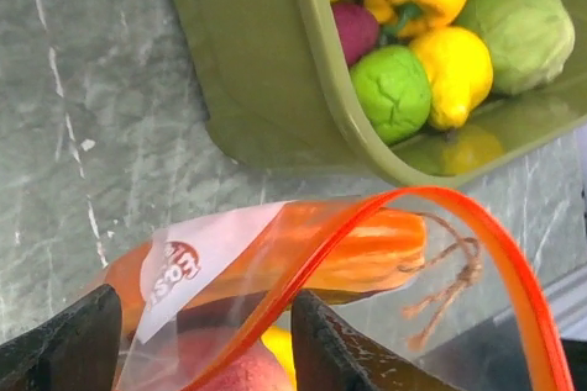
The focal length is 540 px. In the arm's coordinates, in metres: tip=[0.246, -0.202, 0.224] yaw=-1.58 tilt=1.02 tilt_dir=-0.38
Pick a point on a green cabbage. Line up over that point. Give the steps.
Green cabbage: pixel (517, 16)
Going straight down, the gripper lands at: (166, 286)
Gap right in the picture ≈ 0.335 m
Gap up in the picture ≈ 0.196 m
Picture right, in the arm's axes = (cos(yaw), sin(yaw)) = (cos(-1.58), sin(-1.58)) = (-0.009, -1.000)
Picture up, in the arm's axes = (-sin(yaw), cos(yaw)) = (1.000, -0.009)
Move = gap right * picture right + gap up * picture up = 0.335 * (-0.009, -1.000) + 0.196 * (1.000, -0.009) = (0.193, -0.337) m
Target = tip + move = (0.246, -0.202) + (0.193, -0.337) = (0.439, -0.539) m
Distance to move = sqrt(0.193^2 + (-0.337)^2) = 0.388 m
Lined up to begin with (within 0.02 m)? 0.388 >= 0.02, so no
